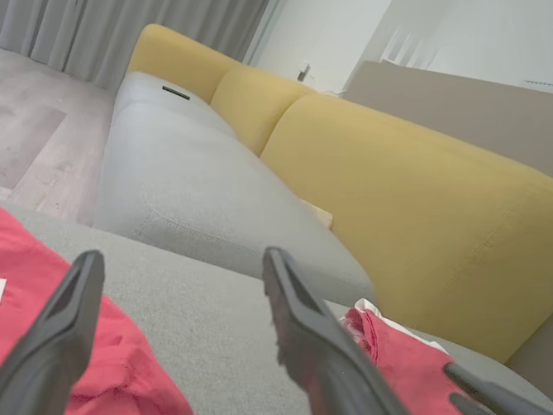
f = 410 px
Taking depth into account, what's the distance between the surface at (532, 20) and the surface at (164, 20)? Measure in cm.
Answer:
271.5 centimetres.
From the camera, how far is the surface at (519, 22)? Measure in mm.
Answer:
1754 millimetres.
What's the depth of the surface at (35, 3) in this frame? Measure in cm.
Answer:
298.9 centimetres.
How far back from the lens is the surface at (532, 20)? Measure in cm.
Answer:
171.4 centimetres.
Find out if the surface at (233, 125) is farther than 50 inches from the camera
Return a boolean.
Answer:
True
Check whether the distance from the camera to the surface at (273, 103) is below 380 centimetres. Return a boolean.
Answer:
True
